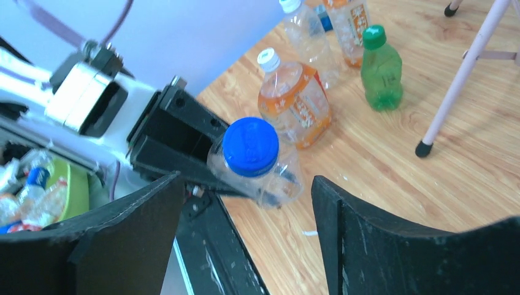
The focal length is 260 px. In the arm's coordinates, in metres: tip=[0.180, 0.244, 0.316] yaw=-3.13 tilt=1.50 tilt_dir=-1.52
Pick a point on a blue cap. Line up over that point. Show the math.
Blue cap: at (249, 142)
Going straight down, the gripper lands at: (246, 177)
Offset right in the picture ≈ 0.014 m
Offset up in the picture ≈ 0.006 m
Picture right, in the arm's axes = (cos(yaw), sin(yaw)) = (cos(-3.13), sin(-3.13)) = (-1.000, -0.012)
Picture up, in the arm's axes = (-sin(yaw), cos(yaw)) = (0.012, -1.000)
Move = offset right · picture right + offset up · picture up = 0.014 · (-1.000, -0.012) + 0.006 · (0.012, -1.000) = (-0.014, -0.006) m
Goal = tip + move = (0.180, 0.244) + (-0.014, -0.006) = (0.166, 0.238) m
Length of the move = √((-0.014)² + (-0.006)²) = 0.015 m
Lined up before the move (within 0.02 m)? 0.015 < 0.02, so yes
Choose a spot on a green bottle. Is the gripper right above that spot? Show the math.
Green bottle: at (381, 66)
Going straight down, the gripper lands at: (246, 177)
Offset right in the picture ≈ 0.114 m
Offset up in the picture ≈ 0.254 m
Picture right, in the arm's axes = (cos(yaw), sin(yaw)) = (cos(-3.13), sin(-3.13)) = (-1.000, -0.012)
Picture up, in the arm's axes = (-sin(yaw), cos(yaw)) = (0.012, -1.000)
Move = offset right · picture right + offset up · picture up = 0.114 · (-1.000, -0.012) + 0.254 · (0.012, -1.000) = (-0.111, -0.255) m
Goal = tip + move = (0.180, 0.244) + (-0.111, -0.255) = (0.069, -0.011) m
Length of the move = √((-0.111)² + (-0.255)²) = 0.278 m
Lined up (within 0.02 m)? 0.278 ≥ 0.02, so no
